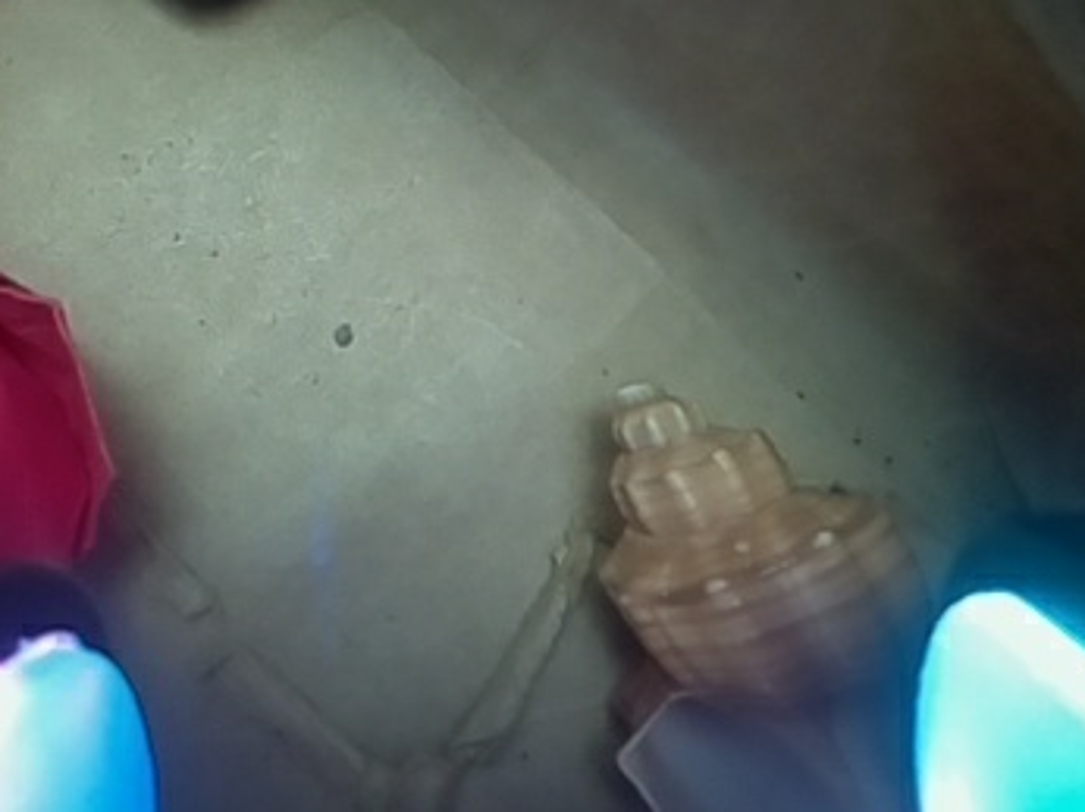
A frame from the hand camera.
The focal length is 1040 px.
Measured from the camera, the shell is 95 mm away.
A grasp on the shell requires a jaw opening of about 27 mm.
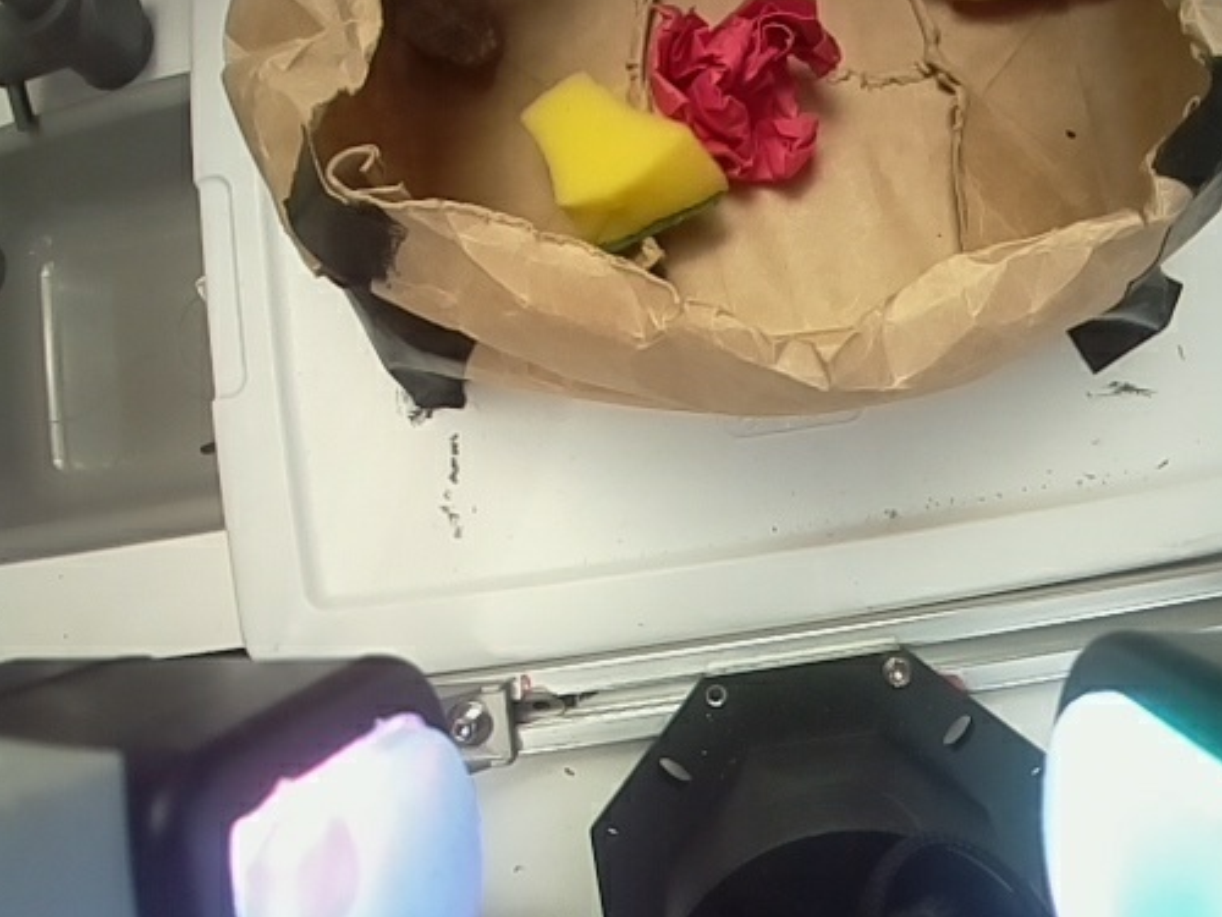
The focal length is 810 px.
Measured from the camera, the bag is 153 mm away.
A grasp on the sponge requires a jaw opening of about 41 mm.
